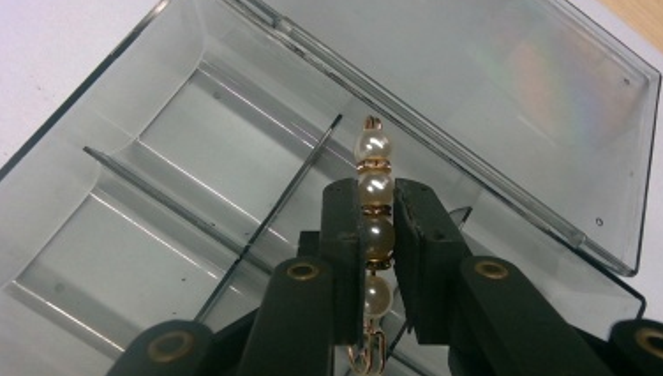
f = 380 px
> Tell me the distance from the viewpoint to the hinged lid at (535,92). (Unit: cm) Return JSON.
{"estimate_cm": 17.7}
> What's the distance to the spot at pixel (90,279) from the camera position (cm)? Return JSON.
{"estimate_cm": 13.6}
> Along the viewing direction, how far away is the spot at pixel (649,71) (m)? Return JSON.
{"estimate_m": 0.189}
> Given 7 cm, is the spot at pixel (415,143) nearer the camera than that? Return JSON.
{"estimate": false}
